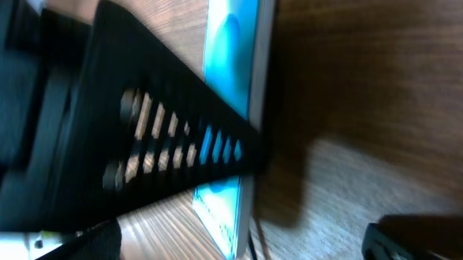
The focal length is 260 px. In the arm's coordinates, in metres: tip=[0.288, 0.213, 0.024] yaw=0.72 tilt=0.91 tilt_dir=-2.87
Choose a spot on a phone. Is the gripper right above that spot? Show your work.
Phone: at (240, 18)
Where the gripper would land: (306, 211)
Offset right in the picture ≈ -0.027 m
Offset up in the picture ≈ 0.092 m
Picture right, in the arm's axes = (cos(yaw), sin(yaw)) = (cos(0.72), sin(0.72)) = (0.752, 0.659)
Picture up, in the arm's axes = (-sin(yaw), cos(yaw)) = (-0.659, 0.752)
Move = offset right × picture right + offset up × picture up = -0.027 × (0.752, 0.659) + 0.092 × (-0.659, 0.752) = (-0.081, 0.051) m
New position = tip + move = (0.288, 0.213) + (-0.081, 0.051) = (0.207, 0.264) m
Length of the move = √((-0.081)² + 0.051²) = 0.096 m
Lined up (within 0.02 m)? 0.096 ≥ 0.02, so no
